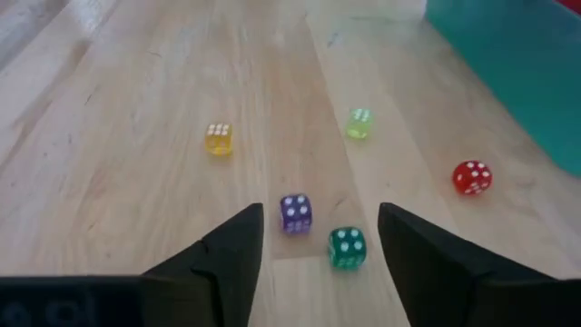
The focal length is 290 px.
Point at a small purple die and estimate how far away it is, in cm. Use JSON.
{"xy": [295, 213], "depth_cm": 13.9}
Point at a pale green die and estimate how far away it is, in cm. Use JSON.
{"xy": [360, 123], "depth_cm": 18.6}
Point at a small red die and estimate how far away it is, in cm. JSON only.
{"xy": [472, 177], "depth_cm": 15.9}
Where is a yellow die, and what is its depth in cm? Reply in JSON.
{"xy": [219, 139], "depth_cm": 17.1}
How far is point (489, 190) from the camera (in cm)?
16.9
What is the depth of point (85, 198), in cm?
15.4
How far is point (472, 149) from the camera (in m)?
0.191
